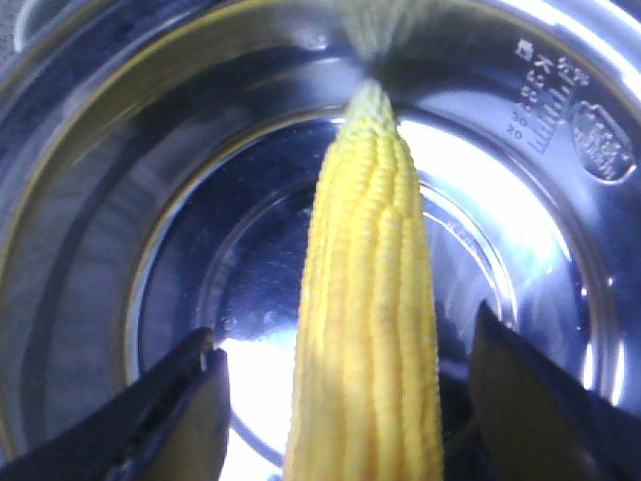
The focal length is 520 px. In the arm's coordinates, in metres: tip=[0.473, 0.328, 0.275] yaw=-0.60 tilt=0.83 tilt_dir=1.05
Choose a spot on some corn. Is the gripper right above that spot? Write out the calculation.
Corn: at (366, 407)
Where the gripper would land: (357, 381)
Offset right in the image: about 0.002 m
Offset up in the image: about -0.007 m
Image right, in the arm's axes = (cos(yaw), sin(yaw)) = (cos(-0.60), sin(-0.60)) = (0.825, -0.565)
Image up, in the arm's axes = (-sin(yaw), cos(yaw)) = (0.565, 0.825)
Move = offset right * image right + offset up * image up = 0.002 * (0.825, -0.565) + (-0.007) * (0.565, 0.825) = (-0.002, -0.007) m
New position = tip + move = (0.473, 0.328) + (-0.002, -0.007) = (0.471, 0.321) m
Distance to move = sqrt((-0.002)^2 + (-0.007)^2) = 0.007 m
Lined up (within 0.02 m)? 0.007 < 0.02, so yes
